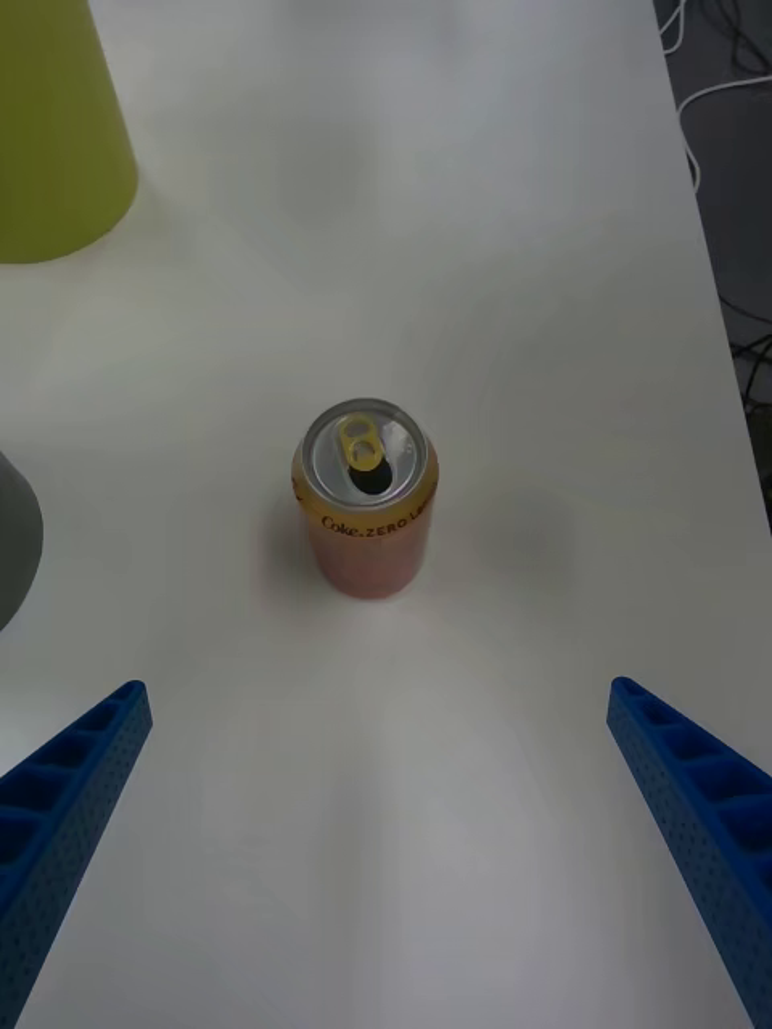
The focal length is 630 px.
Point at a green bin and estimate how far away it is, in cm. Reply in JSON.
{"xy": [58, 139], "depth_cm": 41.6}
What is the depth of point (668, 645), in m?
0.354
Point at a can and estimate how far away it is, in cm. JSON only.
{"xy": [365, 516], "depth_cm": 26.3}
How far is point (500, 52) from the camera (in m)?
0.568
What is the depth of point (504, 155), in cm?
51.4
